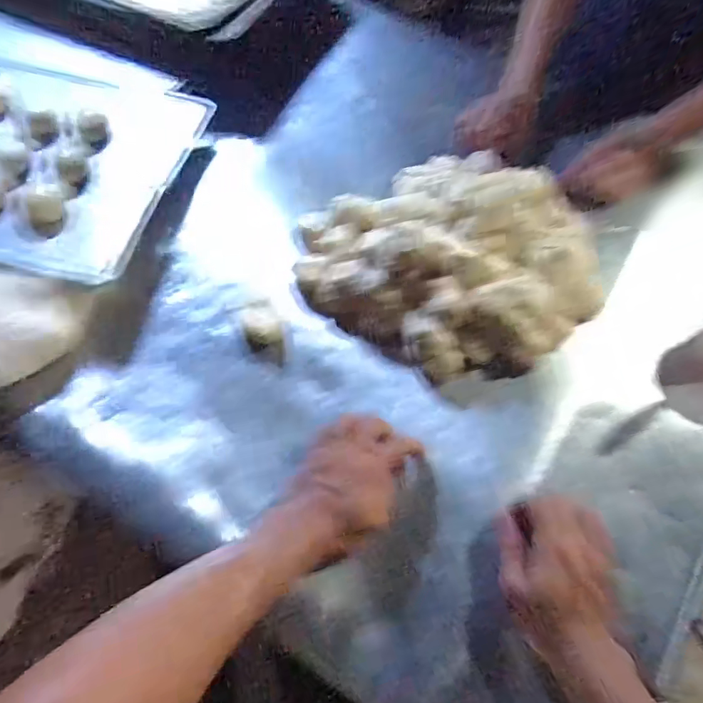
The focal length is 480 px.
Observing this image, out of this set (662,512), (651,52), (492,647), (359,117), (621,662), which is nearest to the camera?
(621,662)

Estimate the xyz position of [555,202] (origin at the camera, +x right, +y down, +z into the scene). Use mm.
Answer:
(268, -196, 637)

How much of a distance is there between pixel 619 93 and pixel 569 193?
126mm

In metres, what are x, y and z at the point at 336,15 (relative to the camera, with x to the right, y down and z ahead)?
(-0.023, -0.501, 0.722)

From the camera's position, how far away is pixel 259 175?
68.4 centimetres

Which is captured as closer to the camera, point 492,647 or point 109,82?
point 492,647

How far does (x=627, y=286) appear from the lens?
3.644 ft

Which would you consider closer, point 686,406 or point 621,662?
point 621,662

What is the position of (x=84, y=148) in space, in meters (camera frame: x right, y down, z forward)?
(-0.332, -0.252, 0.602)

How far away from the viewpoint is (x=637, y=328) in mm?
1123

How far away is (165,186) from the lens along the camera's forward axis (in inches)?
23.32

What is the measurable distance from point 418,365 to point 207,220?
1.105ft

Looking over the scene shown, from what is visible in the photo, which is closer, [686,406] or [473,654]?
[473,654]

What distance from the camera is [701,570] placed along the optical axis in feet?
1.531

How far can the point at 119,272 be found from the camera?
21.26 inches

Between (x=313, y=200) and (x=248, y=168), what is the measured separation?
108 mm

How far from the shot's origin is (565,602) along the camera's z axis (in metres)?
0.391

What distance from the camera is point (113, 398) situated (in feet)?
1.737

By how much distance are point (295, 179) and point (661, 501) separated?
594 mm

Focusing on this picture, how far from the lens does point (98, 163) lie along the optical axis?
603mm

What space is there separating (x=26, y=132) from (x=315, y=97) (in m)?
0.389

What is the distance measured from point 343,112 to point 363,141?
5.9 cm

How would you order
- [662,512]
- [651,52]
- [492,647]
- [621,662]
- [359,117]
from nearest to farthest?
[621,662]
[492,647]
[662,512]
[651,52]
[359,117]
